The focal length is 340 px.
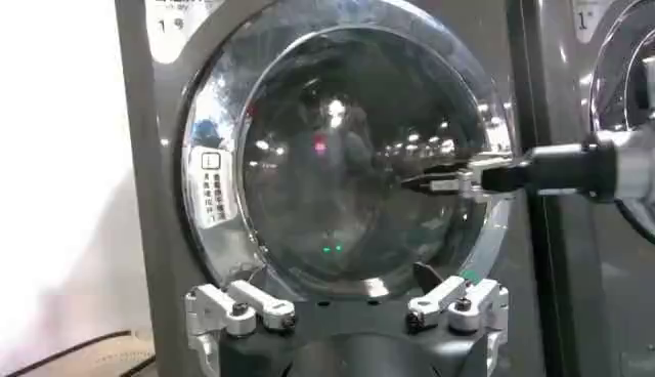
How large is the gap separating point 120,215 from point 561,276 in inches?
50.51

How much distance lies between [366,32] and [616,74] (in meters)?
0.56

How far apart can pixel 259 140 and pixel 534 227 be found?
58.9 centimetres

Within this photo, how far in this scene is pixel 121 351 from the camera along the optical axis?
2.664 ft

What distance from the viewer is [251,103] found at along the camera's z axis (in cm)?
48.1

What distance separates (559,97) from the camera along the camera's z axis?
0.69 m

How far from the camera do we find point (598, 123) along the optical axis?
0.69 m

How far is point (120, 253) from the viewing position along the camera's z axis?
1.15 m

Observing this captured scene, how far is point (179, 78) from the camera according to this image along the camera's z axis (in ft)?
1.51

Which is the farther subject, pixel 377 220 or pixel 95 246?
pixel 95 246

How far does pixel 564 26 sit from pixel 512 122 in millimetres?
217

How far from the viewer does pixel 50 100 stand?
108.0 centimetres

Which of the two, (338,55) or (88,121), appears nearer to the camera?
(338,55)

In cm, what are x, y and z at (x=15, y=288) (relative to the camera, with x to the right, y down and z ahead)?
(-96.9, 29.6, 104.3)

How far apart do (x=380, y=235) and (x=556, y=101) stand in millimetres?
460

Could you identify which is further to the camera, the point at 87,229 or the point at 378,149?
the point at 87,229

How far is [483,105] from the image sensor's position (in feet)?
1.97

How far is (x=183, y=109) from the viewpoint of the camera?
460 mm

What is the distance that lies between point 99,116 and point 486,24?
1.19 meters

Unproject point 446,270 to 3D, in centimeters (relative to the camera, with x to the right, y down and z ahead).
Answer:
(20.4, 13.5, 58.3)

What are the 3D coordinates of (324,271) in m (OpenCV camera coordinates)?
(-0.006, 0.138, 0.589)
